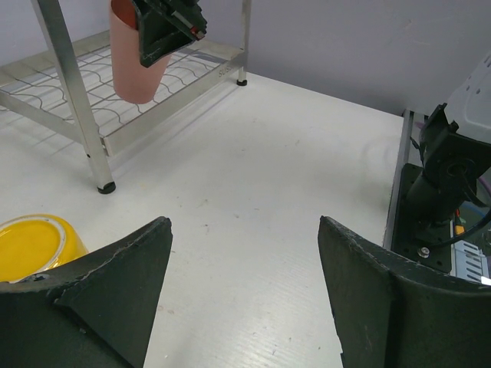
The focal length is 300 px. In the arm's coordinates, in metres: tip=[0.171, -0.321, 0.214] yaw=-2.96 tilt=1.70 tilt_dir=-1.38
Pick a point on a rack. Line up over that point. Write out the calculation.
Rack: at (69, 77)
Where the gripper would land: (228, 356)
Error right in the image ≈ -0.180 m
Error up in the image ≈ 0.199 m
Image right, in the arm's axes = (cos(yaw), sin(yaw)) = (cos(-2.96), sin(-2.96)) = (-0.984, -0.181)
Image up, in the arm's axes = (-sin(yaw), cos(yaw)) = (0.181, -0.984)
Move = error right × image right + error up × image up = -0.180 × (-0.984, -0.181) + 0.199 × (0.181, -0.984) = (0.213, -0.163) m
New position = tip + move = (0.171, -0.321) + (0.213, -0.163) = (0.384, -0.484) m
Distance to move = √(0.213² + (-0.163)²) = 0.268 m
Lined up to begin with (within 0.02 m)? 0.268 ≥ 0.02, so no
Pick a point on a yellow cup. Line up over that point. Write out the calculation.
Yellow cup: at (38, 243)
Where the gripper would land: (228, 356)
Error right in the image ≈ -0.171 m
Error up in the image ≈ 0.056 m
Image right, in the arm's axes = (cos(yaw), sin(yaw)) = (cos(-2.96), sin(-2.96)) = (-0.984, -0.181)
Image up, in the arm's axes = (-sin(yaw), cos(yaw)) = (0.181, -0.984)
Move = error right × image right + error up × image up = -0.171 × (-0.984, -0.181) + 0.056 × (0.181, -0.984) = (0.178, -0.024) m
New position = tip + move = (0.171, -0.321) + (0.178, -0.024) = (0.349, -0.345) m
Distance to move = √(0.178² + (-0.024)²) = 0.180 m
Lined up to begin with (within 0.02 m)? 0.180 ≥ 0.02, so no
